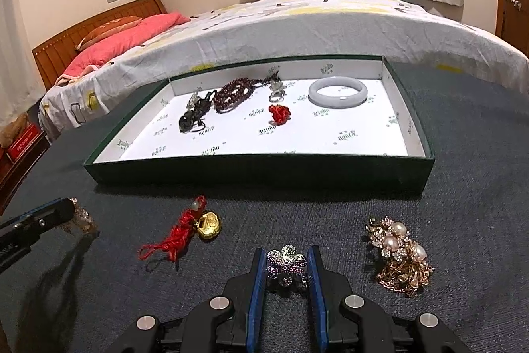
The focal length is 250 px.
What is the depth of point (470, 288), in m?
0.105
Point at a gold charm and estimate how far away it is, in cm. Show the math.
Position in the image: (209, 226)
Edges: (199, 235), (218, 217)
Span in the image = √((218 - 199)² + (235 - 217)²) = 26 px
True span ≈ 1.8 cm
Depth = focal length × true span / span in the image = 250 × 1.8 / 26 = 17.3 cm
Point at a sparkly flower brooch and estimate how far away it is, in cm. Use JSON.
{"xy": [407, 270], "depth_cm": 11.6}
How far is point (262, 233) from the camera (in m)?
0.155
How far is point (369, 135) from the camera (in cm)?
20.3
